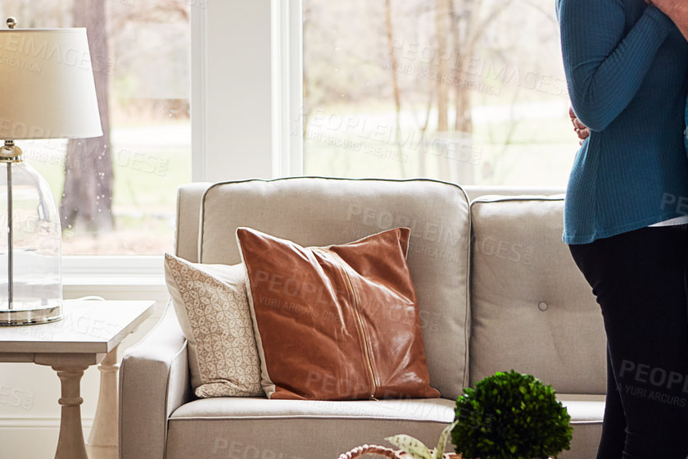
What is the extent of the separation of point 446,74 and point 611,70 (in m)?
1.70

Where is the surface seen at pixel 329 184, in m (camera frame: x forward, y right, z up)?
(3.03, -0.04, 0.12)

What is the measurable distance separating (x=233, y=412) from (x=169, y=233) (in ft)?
4.34

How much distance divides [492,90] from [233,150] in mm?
817

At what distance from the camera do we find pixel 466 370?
2881 mm

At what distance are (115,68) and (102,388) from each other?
113 cm

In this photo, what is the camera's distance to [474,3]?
3.55 metres

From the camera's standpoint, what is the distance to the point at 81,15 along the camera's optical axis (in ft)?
11.8

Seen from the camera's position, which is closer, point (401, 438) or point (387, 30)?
point (401, 438)

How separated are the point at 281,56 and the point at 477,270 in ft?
3.52

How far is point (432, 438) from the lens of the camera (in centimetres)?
246

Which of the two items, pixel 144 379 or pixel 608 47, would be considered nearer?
pixel 608 47

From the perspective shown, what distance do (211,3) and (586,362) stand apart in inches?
60.9

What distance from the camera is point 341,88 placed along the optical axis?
3636 mm

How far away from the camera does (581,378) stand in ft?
9.36

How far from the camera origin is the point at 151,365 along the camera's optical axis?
8.12ft

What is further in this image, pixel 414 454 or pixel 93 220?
pixel 93 220

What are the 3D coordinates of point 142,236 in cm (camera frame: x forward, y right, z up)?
(371, -63, -2)

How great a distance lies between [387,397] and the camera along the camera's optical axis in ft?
8.92

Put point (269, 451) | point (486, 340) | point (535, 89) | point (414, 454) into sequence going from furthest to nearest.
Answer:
point (535, 89), point (486, 340), point (269, 451), point (414, 454)

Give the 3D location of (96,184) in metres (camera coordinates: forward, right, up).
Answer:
(3.69, -0.77, 0.14)

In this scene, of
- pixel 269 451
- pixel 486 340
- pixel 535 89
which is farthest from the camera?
pixel 535 89

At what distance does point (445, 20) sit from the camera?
11.7 ft
